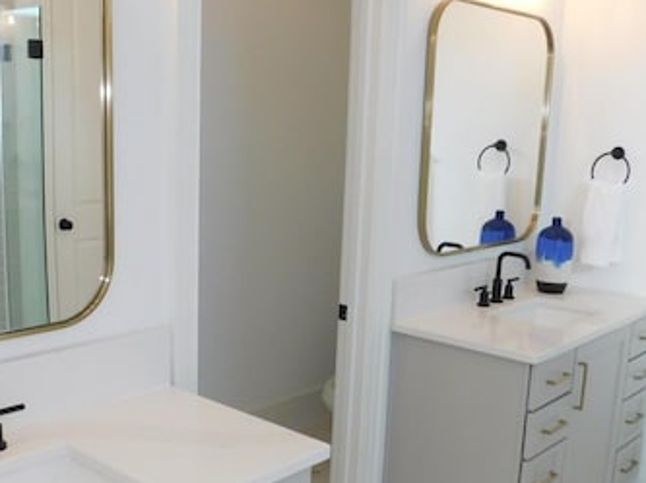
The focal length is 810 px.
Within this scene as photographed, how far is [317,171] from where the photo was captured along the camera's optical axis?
3826mm

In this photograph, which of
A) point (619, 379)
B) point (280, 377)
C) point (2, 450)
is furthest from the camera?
point (280, 377)

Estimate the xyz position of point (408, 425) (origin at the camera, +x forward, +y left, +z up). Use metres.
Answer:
(2.62, -0.28, -0.61)

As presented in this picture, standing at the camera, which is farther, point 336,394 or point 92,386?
point 336,394

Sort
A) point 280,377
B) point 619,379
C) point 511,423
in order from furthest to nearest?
point 280,377
point 619,379
point 511,423

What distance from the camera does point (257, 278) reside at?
11.8ft

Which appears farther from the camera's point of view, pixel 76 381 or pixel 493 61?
pixel 493 61

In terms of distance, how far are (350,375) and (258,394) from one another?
1.21m

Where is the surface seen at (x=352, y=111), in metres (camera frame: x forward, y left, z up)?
(2.51, -0.09, 0.39)

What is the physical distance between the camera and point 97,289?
5.82 ft

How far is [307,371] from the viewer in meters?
3.91

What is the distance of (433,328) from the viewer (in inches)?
101

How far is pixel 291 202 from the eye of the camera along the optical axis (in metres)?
3.72

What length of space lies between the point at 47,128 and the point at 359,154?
1.08 metres

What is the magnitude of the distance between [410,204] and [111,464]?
1.43 metres

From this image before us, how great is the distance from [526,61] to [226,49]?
3.88 ft

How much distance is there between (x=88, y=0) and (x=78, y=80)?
162 millimetres

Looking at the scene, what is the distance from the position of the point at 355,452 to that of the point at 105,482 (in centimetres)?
124

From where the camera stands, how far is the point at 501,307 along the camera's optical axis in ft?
9.50

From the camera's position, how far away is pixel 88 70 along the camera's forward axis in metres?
1.70

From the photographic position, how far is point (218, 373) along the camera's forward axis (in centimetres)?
348

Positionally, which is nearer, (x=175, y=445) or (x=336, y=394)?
(x=175, y=445)

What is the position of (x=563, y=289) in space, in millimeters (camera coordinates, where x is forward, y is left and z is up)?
(3141, -926, -191)
